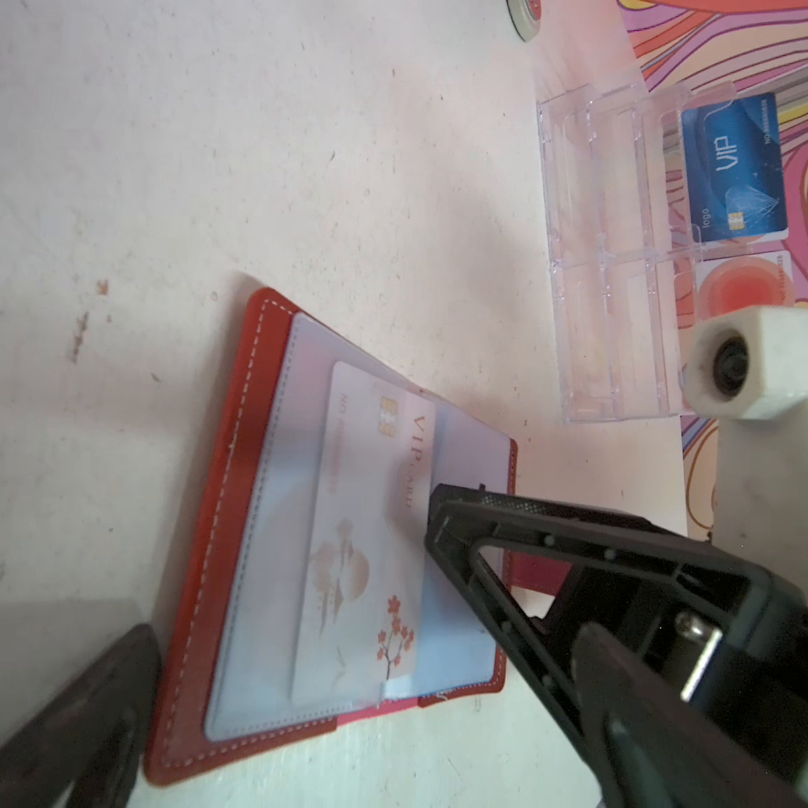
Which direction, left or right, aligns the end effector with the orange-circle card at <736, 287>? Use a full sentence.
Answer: Relative to the end effector, the orange-circle card at <736, 287> falls on the right.
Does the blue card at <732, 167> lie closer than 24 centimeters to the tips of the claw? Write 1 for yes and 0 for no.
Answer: 0
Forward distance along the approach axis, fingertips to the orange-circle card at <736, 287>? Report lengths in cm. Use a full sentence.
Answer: The approach depth from the fingertips to the orange-circle card at <736, 287> is about 22 centimeters.
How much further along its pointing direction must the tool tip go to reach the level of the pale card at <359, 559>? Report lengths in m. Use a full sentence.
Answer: Along the tool axis, the pale card at <359, 559> sits beyond the tool tip by 0.04 meters.
